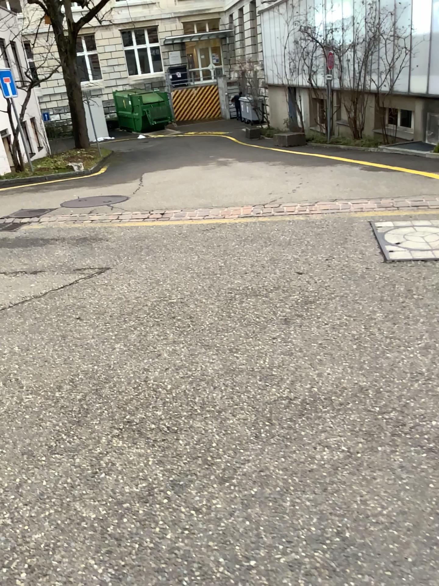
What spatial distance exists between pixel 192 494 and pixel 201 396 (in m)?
0.64

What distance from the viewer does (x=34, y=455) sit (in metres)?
2.17

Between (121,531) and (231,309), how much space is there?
1.82 m

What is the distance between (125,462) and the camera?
6.82 ft

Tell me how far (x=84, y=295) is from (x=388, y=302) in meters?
2.26

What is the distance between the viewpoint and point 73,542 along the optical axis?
5.69ft

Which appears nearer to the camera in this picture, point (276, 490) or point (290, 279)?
point (276, 490)

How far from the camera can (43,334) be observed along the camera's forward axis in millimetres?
3232

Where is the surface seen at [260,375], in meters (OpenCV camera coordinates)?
(0.23, 0.48, 2.60)

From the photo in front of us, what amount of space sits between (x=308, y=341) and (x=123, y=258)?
2.24m

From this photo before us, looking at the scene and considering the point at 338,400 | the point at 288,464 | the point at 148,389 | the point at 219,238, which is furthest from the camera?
the point at 219,238

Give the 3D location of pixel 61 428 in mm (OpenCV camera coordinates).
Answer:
(-755, 680, 2326)

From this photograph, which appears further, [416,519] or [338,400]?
[338,400]

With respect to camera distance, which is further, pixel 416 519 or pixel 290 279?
pixel 290 279

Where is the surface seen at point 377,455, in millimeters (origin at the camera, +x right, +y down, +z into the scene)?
(659, 700, 2004)

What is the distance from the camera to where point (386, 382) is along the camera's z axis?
96.9 inches

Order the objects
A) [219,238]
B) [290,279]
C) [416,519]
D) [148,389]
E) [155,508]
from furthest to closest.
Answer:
[219,238], [290,279], [148,389], [155,508], [416,519]

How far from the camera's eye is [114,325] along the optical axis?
327 cm

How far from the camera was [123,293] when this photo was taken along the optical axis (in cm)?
376

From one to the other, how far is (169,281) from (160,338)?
94 cm

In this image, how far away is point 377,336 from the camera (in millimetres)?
2869

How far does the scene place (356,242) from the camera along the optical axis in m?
4.41

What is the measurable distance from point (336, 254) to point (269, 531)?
2.86 metres
